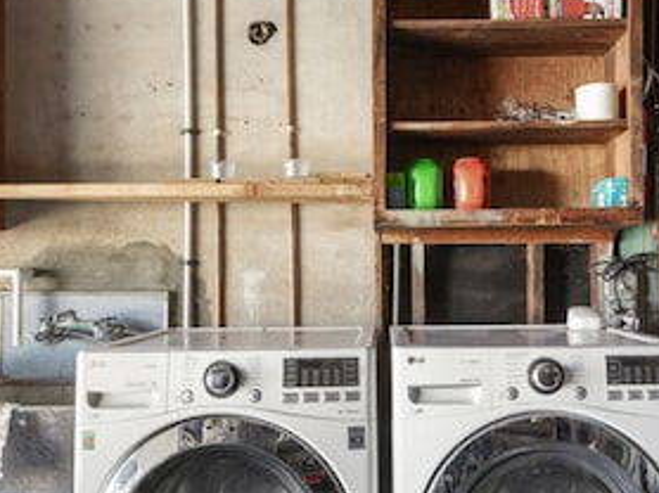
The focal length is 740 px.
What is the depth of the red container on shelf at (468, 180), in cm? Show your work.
Edges: (471, 156), (471, 211)
Actual span: about 16.4 cm
Span in the image = 211 - 156 = 55 px
Depth = focal length * actual span / span in the image = 740 * 16.4 / 55 = 220.7 cm
